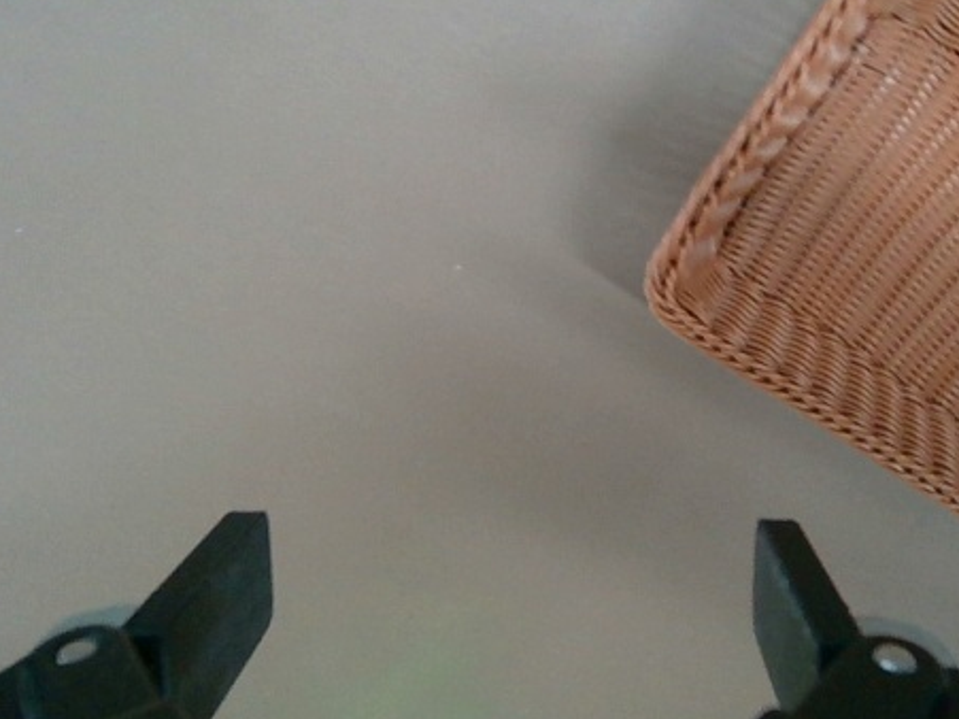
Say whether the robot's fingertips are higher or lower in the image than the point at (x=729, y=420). lower
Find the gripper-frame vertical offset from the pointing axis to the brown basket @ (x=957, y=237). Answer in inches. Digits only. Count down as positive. -1.7
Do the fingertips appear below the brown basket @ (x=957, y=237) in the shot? yes
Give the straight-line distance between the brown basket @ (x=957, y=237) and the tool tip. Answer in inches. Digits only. 16.0
